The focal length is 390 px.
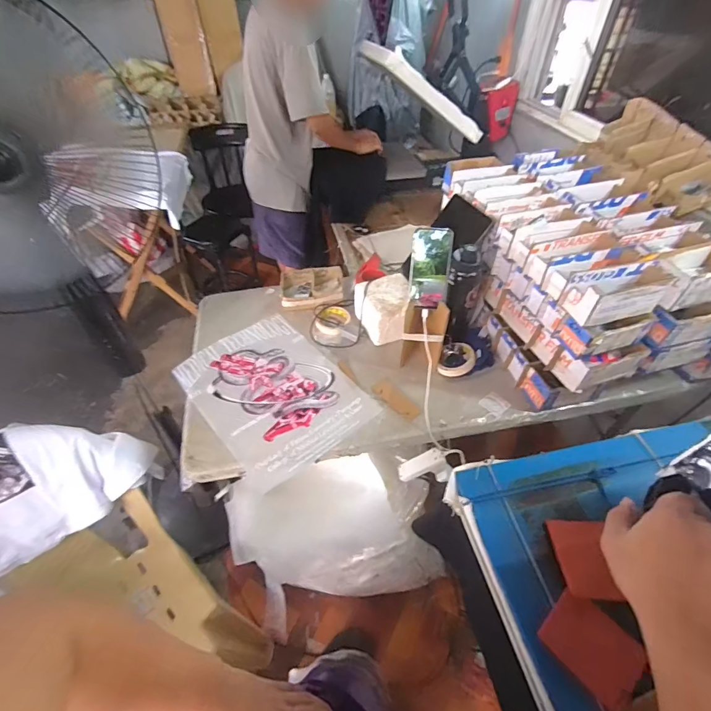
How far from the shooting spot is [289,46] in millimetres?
1326

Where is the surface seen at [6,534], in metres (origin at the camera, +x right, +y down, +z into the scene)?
(-0.723, 0.371, 0.811)

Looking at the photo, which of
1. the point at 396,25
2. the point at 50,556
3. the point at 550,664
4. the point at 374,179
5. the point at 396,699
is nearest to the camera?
the point at 550,664

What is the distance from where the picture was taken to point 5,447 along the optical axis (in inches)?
30.65

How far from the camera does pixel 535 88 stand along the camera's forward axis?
174.9 centimetres

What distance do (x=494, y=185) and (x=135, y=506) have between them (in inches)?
47.36

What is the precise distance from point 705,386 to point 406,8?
2.114 meters

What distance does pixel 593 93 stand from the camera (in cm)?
145.9

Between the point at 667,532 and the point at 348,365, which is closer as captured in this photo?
the point at 667,532

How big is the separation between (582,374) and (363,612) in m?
1.053

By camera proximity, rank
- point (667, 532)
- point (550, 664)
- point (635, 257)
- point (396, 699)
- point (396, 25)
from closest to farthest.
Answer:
point (667, 532) < point (550, 664) < point (635, 257) < point (396, 699) < point (396, 25)

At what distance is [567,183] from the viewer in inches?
40.75

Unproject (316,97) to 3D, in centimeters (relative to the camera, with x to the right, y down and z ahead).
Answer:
(-14.2, -95.2, 144.2)

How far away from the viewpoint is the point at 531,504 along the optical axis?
551 mm

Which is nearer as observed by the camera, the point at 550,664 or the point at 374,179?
the point at 550,664

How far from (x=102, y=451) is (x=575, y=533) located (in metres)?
0.902

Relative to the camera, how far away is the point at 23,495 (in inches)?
32.18

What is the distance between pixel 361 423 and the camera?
870 millimetres

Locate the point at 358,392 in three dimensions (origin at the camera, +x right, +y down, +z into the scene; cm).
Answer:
(0.8, 8.9, 93.1)

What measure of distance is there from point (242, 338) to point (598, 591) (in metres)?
0.926

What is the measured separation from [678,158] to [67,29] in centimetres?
276.0

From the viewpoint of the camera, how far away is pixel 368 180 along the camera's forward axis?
5.328ft
